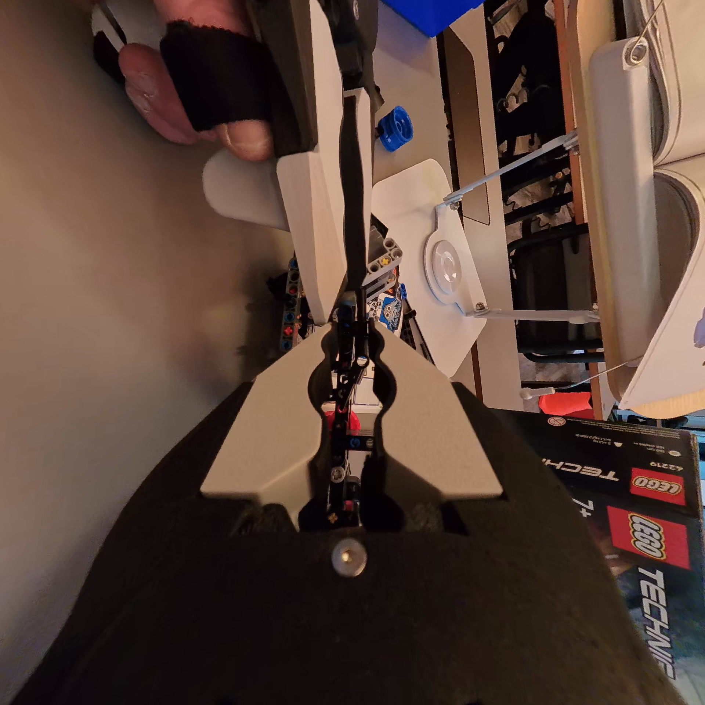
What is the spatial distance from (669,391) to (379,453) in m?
0.292

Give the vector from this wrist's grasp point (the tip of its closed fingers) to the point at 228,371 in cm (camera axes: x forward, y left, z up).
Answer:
(2.8, 7.6, -2.6)

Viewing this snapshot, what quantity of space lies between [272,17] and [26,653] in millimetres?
241

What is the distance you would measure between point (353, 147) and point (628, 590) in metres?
0.291

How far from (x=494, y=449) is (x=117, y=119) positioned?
0.730 ft

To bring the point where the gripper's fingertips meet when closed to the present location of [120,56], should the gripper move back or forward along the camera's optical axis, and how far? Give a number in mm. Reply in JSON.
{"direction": "back", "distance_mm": 31}

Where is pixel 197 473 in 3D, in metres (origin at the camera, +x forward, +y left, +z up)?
(0.066, 0.035, -0.027)

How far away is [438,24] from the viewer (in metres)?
0.343

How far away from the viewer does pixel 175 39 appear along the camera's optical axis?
0.292 ft

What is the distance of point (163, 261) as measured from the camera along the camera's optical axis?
0.160m

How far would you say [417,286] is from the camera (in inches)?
12.47

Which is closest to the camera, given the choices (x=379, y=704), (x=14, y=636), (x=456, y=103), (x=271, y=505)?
(x=379, y=704)

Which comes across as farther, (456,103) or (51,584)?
(456,103)

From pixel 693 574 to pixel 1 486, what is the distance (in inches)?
12.61

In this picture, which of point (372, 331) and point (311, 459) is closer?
point (311, 459)

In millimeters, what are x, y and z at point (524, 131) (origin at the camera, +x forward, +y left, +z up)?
(1743, -1012, 1304)

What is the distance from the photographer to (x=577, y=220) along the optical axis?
1260 millimetres

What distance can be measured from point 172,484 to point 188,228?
155mm

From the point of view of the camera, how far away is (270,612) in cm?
4.3

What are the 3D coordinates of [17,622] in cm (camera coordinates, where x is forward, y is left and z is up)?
(11.9, 13.4, -10.8)

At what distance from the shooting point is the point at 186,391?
0.165m

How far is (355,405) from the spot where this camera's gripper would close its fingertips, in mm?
114

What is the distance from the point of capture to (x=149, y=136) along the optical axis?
0.519ft

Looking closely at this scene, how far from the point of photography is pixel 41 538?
0.408 feet

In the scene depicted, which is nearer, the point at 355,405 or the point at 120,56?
the point at 120,56

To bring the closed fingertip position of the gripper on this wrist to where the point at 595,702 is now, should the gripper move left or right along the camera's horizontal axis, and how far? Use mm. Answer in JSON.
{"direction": "right", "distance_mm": 29}

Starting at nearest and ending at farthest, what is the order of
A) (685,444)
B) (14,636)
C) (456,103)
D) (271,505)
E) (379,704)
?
(379,704) → (271,505) → (14,636) → (685,444) → (456,103)
